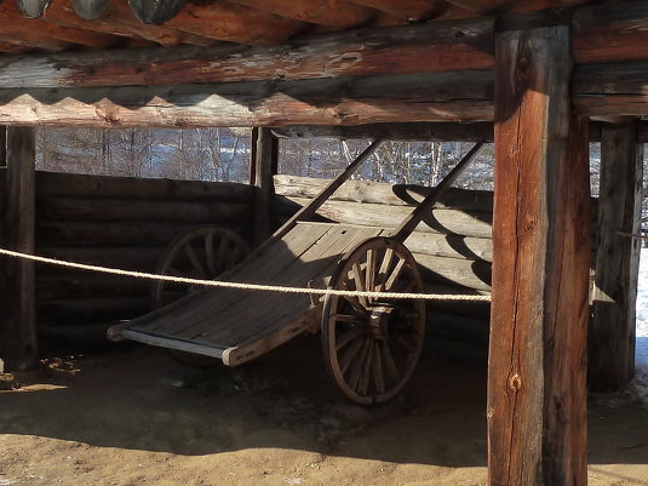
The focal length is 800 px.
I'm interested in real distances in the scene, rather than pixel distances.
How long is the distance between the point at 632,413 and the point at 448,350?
1835 mm

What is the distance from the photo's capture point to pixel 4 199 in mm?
6632

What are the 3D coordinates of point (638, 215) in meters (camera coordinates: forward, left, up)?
(7.19, -2.77, 0.26)

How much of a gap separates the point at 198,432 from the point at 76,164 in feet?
64.2

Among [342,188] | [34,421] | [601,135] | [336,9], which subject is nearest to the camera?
[336,9]

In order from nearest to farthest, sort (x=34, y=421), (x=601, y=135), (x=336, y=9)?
1. (x=336, y=9)
2. (x=34, y=421)
3. (x=601, y=135)

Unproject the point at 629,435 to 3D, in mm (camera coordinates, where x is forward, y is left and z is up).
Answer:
(5878, -2140, -1340)

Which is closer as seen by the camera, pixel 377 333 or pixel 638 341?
pixel 377 333

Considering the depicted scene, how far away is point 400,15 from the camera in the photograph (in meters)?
3.16

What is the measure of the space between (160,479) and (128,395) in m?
1.54

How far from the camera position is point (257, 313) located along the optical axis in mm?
5956

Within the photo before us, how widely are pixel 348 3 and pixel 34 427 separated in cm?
384

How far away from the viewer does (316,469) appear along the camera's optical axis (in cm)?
515

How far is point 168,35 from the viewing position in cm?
383

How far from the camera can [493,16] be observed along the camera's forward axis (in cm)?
297

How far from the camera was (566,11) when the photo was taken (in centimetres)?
279

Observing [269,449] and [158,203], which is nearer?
[269,449]

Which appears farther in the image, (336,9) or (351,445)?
(351,445)

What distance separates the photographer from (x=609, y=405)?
6588mm

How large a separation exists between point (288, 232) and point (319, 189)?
4.88 feet

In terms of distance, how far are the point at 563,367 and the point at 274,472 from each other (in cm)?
262

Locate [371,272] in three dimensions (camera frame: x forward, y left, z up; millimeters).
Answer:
(6125, -352, -211)

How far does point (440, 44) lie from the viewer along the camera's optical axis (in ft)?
10.3
